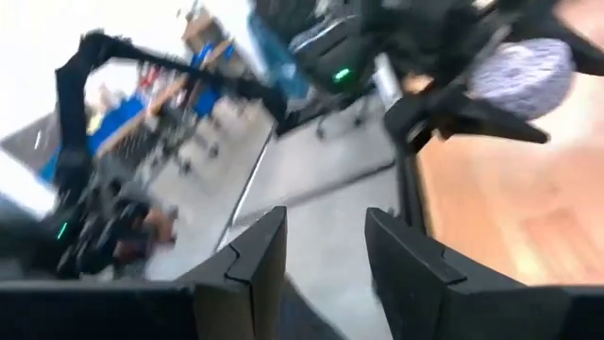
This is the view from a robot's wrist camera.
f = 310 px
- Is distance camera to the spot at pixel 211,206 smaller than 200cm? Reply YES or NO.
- NO
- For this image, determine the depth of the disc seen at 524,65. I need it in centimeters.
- It's 21.8cm away.
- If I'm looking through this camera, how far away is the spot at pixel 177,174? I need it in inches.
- The depth is 165.8in.
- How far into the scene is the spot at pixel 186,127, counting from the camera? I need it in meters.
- It's about 3.897m away.
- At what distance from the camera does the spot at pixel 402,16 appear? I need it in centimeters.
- About 27.4cm.
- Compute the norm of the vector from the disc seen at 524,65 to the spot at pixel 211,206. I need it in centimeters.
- Best guess: 285.1cm.
